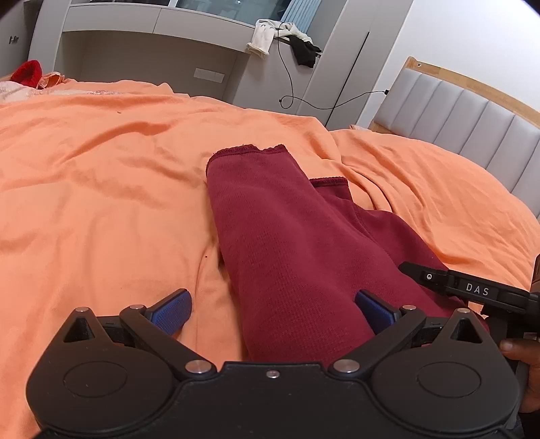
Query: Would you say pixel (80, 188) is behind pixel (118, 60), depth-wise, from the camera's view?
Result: No
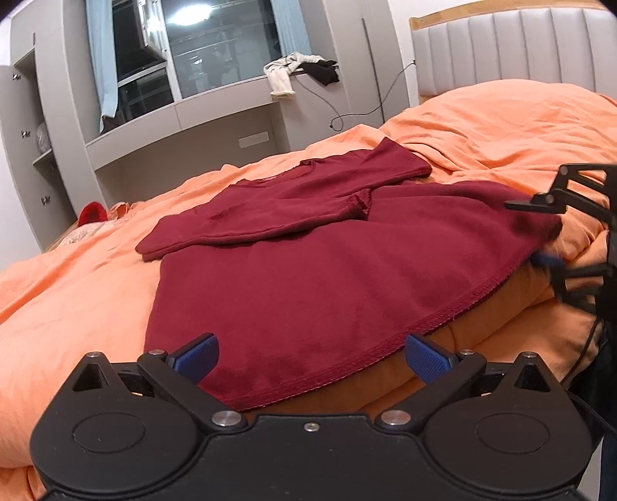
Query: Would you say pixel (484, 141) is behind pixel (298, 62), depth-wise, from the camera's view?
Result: No
